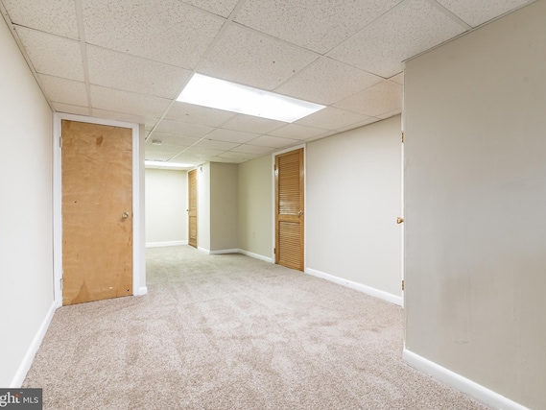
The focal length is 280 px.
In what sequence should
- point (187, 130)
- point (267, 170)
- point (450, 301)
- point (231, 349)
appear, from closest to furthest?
1. point (450, 301)
2. point (231, 349)
3. point (187, 130)
4. point (267, 170)

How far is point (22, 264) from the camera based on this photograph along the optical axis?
1.96m

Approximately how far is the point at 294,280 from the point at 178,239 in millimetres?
4881

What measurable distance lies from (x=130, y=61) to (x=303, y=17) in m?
1.27

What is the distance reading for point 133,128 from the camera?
3.56 metres

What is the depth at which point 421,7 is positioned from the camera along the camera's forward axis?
1.44m

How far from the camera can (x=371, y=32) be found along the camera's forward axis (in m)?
1.65

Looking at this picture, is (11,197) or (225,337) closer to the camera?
(11,197)

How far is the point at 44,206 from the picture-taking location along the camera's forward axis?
2.74m

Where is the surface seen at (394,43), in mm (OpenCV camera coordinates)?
(769, -1015, 1759)

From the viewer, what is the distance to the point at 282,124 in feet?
11.6

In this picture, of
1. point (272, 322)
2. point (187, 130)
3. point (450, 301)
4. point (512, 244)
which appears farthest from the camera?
point (187, 130)

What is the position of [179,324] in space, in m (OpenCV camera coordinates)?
(-0.86, 1.11, 2.67)

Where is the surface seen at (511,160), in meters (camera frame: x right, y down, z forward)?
(1.26, -0.23, 1.45)

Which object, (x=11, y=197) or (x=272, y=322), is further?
(x=272, y=322)

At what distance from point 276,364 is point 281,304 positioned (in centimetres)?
121

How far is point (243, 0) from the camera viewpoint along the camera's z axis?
56.0 inches

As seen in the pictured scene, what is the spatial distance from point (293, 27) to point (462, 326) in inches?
79.5

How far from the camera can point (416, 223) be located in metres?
1.91

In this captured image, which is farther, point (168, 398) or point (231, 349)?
point (231, 349)

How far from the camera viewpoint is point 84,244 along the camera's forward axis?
3.33 meters

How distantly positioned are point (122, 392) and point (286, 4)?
7.67 feet

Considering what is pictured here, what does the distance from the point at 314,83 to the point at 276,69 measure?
1.24 feet
